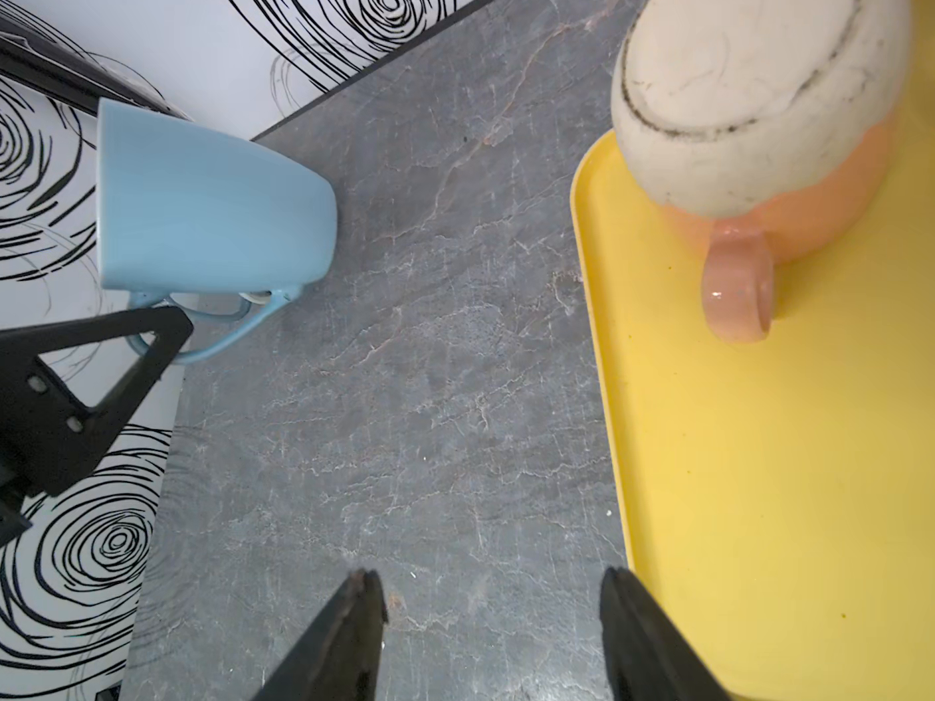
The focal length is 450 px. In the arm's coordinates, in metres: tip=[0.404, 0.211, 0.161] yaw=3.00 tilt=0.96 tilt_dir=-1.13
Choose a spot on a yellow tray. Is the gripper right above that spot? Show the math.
Yellow tray: pixel (834, 493)
Spot straight below the gripper: (681, 528)
Gap right in the image: about 0.059 m
Gap up in the image: about 0.016 m
Image right, in the arm's axes = (cos(yaw), sin(yaw)) = (cos(3.00), sin(3.00)) = (-0.990, 0.141)
Image up, in the arm's axes = (-sin(yaw), cos(yaw)) = (-0.141, -0.990)
Move = gap right * image right + gap up * image up = 0.059 * (-0.990, 0.141) + 0.016 * (-0.141, -0.990) = (-0.061, -0.008) m
Target = tip + move = (0.404, 0.211) + (-0.061, -0.008) = (0.343, 0.203) m
Distance to move = sqrt((-0.061)^2 + (-0.008)^2) = 0.062 m
Lined up (within 0.02 m)? 0.062 >= 0.02, so no
